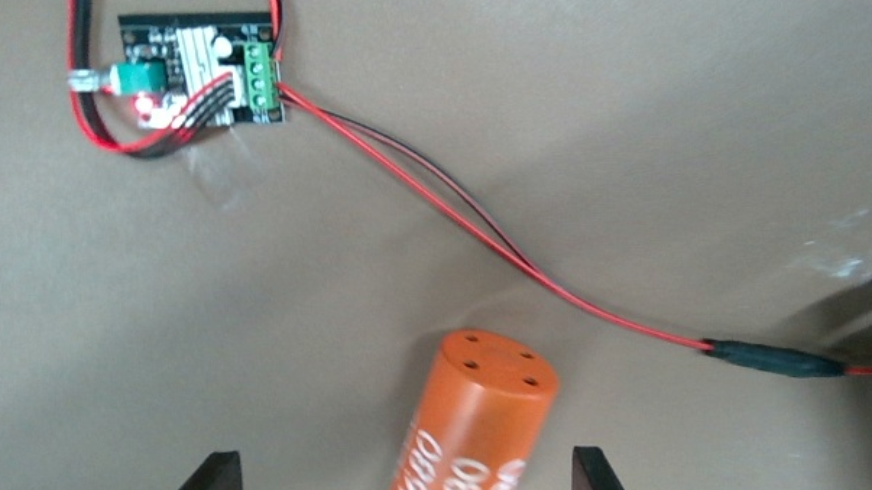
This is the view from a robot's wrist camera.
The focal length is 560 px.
- Which horizontal and vertical shift centers the end effector on the orange cylinder near x=490, y=389 (cm)?
- right 2.5cm and up 1.4cm
- How far ahead along the tool axis is the small circuit board near x=175, y=52 from the TCP (cm)?
- ~2.4cm
- right shift needed to reach the small circuit board near x=175, y=52? Reply YES or NO.
- NO
- Determine the axial distance between the fingertips and the orange cylinder near x=490, y=389. [cm]
- ~2.5cm
